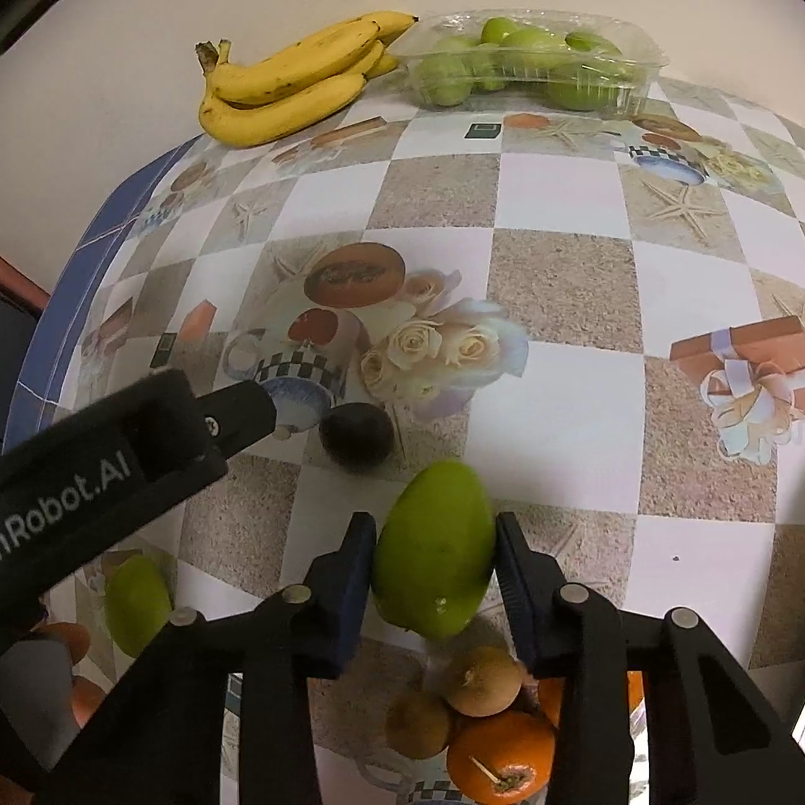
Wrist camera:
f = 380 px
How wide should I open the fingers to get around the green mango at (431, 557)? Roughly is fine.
0.03 meters
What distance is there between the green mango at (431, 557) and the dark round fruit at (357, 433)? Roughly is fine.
0.05 meters
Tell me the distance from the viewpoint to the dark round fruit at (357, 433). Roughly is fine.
0.13 meters
